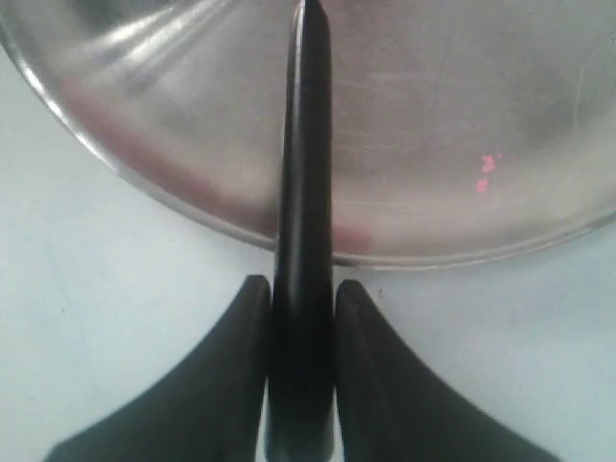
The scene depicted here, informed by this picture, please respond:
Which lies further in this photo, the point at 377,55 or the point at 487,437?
the point at 377,55

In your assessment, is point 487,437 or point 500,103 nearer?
point 487,437

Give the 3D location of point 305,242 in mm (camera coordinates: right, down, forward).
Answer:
(0, 8, 116)

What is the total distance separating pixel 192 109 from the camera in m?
0.148

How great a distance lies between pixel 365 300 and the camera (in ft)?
0.344

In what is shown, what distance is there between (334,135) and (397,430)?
0.098 metres

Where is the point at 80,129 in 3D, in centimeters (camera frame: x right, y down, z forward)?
(-7.0, -2.5, 14.7)

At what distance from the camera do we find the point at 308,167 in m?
0.123

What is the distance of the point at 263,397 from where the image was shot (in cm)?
7.1

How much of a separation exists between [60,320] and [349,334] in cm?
10.7

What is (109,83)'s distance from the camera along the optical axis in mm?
147

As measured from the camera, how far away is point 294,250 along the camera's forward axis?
11.5 centimetres

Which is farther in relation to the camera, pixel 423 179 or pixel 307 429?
pixel 423 179

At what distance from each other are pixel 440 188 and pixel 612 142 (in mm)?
50

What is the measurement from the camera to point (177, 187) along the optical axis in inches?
5.72

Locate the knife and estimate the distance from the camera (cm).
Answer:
(301, 174), 12.2 cm

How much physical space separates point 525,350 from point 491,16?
10.2cm

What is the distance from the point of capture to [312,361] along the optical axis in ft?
0.306
